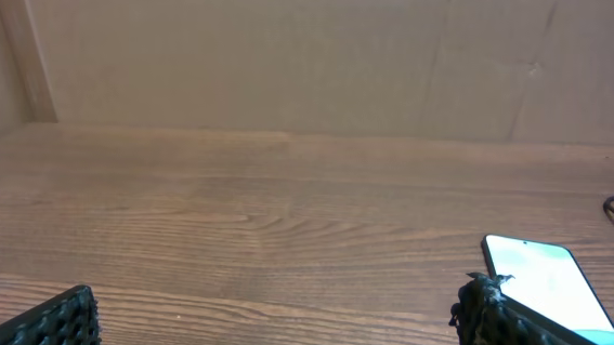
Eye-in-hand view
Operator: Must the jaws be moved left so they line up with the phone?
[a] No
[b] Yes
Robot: a
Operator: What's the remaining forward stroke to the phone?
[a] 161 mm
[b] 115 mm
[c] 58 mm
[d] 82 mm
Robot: a
